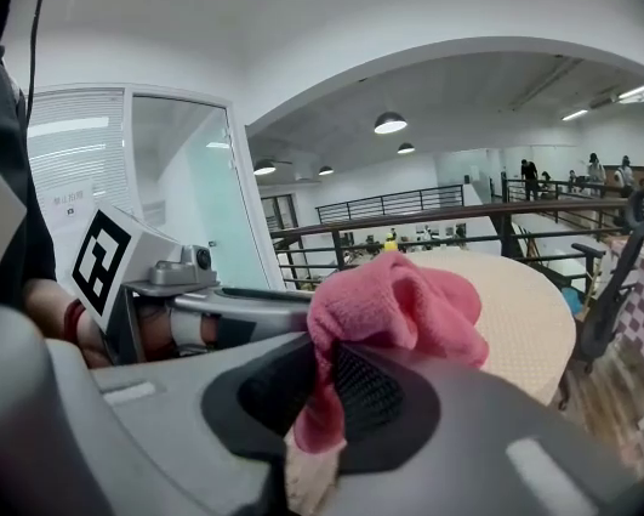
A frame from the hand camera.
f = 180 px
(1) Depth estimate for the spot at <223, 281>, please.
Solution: 244.5 cm
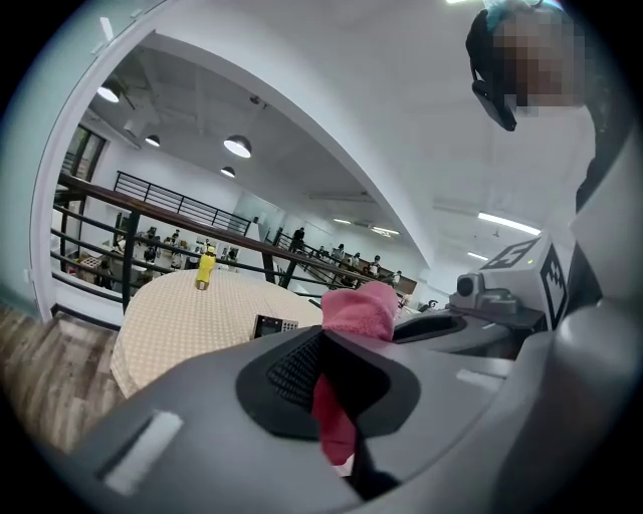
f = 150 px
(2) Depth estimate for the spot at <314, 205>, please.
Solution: 752.2 cm
